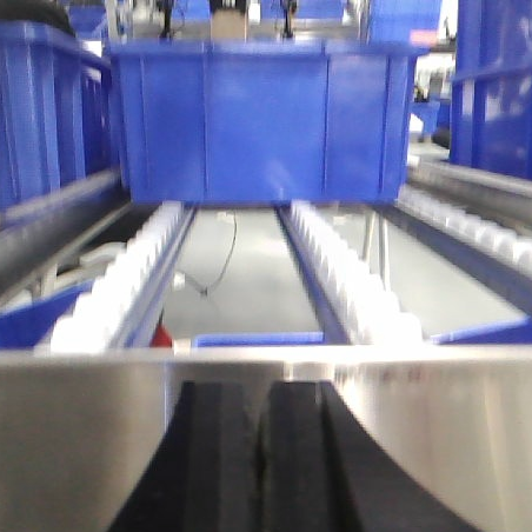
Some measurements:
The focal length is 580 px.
I'm about to grab the bin @ (232, 122). How wide is it? Report lengths in cm. Roughly is fine. -> 18
In the real world, how long is the bin @ (232, 122)? Report lengths in cm. Roughly is fine. -> 32
